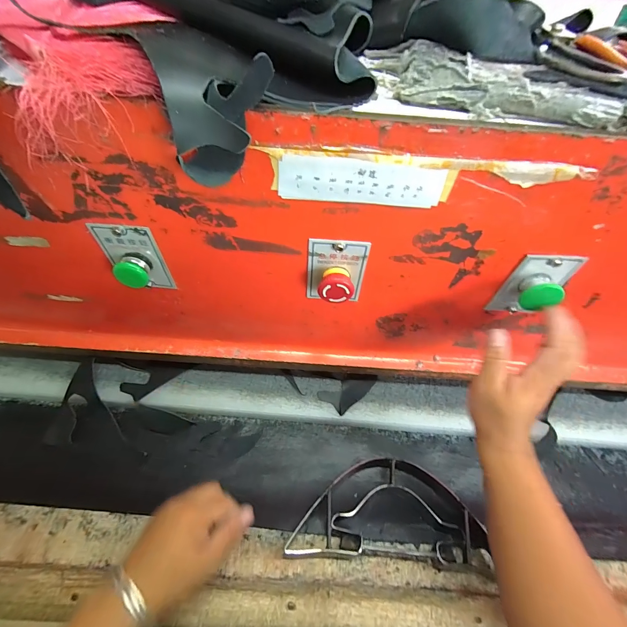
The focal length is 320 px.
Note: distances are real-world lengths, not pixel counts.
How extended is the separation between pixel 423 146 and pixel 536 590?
0.379 m

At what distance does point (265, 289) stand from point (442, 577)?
16.23 inches

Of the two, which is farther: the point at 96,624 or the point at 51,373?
the point at 51,373

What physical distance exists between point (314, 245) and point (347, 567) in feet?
1.270

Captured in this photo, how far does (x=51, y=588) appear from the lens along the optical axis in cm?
33.7

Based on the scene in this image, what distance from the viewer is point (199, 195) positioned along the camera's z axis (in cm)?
27.7

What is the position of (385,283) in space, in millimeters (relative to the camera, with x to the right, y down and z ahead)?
(79, -34, 354)

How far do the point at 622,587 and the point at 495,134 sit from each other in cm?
54.5

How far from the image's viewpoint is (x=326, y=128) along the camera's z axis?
0.741ft

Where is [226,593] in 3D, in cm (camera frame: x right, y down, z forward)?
(-9.4, 30.5, 34.8)

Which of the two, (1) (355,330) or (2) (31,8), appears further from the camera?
(1) (355,330)

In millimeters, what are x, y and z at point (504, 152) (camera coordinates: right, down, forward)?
(139, -117, 233)

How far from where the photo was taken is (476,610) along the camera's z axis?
35.1 centimetres

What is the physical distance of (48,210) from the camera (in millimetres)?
303

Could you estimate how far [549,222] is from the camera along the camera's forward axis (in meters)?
0.280

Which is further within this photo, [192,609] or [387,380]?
[387,380]

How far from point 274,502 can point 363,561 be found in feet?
0.425

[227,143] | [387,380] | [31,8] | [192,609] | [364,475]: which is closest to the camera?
[227,143]

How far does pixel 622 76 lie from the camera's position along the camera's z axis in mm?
233

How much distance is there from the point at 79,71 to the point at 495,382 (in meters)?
0.415

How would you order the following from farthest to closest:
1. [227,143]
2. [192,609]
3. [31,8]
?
[192,609] > [31,8] > [227,143]

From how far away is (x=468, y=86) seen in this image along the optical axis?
0.231 m

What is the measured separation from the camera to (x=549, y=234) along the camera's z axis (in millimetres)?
291
